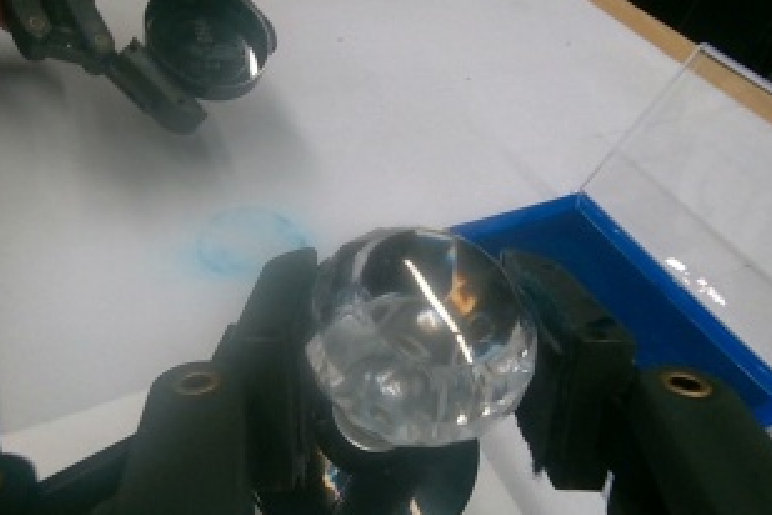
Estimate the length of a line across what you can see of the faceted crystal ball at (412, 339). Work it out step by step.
Physical size ≈ 3.5 cm
Edge pixels: (321, 386), (513, 289)
Apparent size = √((513 − 321)² + (386 − 289)²) = 215 px
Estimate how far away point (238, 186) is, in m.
0.273
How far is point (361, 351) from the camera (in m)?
0.082
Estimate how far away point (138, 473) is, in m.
0.057
